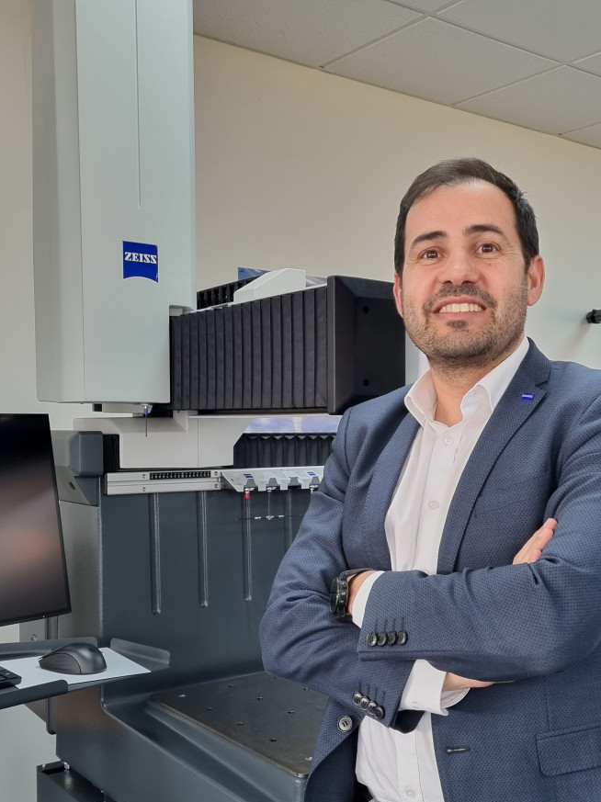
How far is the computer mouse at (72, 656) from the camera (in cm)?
133.1
